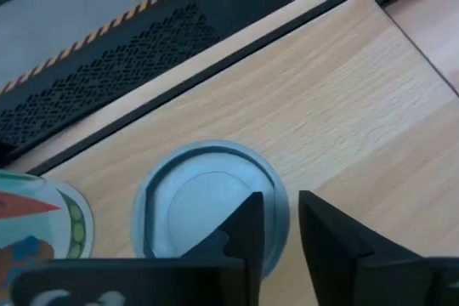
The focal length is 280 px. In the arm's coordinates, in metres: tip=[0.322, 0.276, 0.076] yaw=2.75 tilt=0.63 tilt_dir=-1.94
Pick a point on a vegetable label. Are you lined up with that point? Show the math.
Vegetable label: at (23, 225)
Spot straight below the gripper: (277, 207)
Offset right in the image: about -0.096 m
Offset up in the image: about -0.009 m
Image right, in the arm's axes = (cos(yaw), sin(yaw)) = (cos(2.75), sin(2.75)) = (-0.924, 0.382)
Image up, in the arm's axes = (-sin(yaw), cos(yaw)) = (-0.382, -0.924)
Move = offset right * image right + offset up * image up = -0.096 * (-0.924, 0.382) + (-0.009) * (-0.382, -0.924) = (0.092, -0.028) m
Target = tip + move = (0.322, 0.276) + (0.092, -0.028) = (0.414, 0.248) m
Length of the move = sqrt(0.092^2 + (-0.028)^2) = 0.096 m
Lined up (within 0.02 m)? 0.096 >= 0.02, so no
